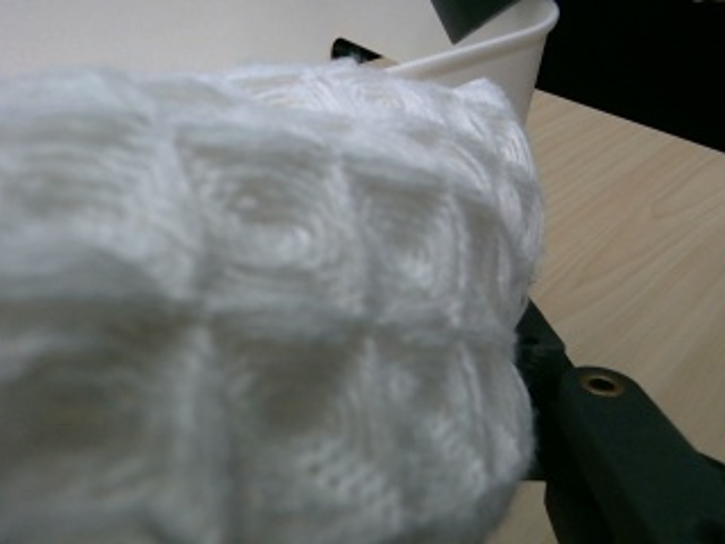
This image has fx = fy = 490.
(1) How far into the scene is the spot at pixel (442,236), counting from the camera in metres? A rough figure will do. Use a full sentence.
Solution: The picture puts the spot at pixel (442,236) at a depth of 0.06 metres.
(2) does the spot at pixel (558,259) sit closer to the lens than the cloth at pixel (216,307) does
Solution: No.
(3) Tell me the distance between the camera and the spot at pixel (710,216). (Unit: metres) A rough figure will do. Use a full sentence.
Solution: The picture puts the spot at pixel (710,216) at a depth of 0.31 metres.
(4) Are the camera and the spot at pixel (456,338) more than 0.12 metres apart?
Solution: No.
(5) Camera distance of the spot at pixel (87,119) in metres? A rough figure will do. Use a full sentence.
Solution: Measured from the camera, the spot at pixel (87,119) is 0.05 metres away.
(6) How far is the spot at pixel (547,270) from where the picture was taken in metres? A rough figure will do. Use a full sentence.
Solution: Judging by eye, the spot at pixel (547,270) is 0.27 metres from the camera.
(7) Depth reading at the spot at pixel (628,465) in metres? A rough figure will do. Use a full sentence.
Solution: The camera sees the spot at pixel (628,465) at a depth of 0.06 metres.
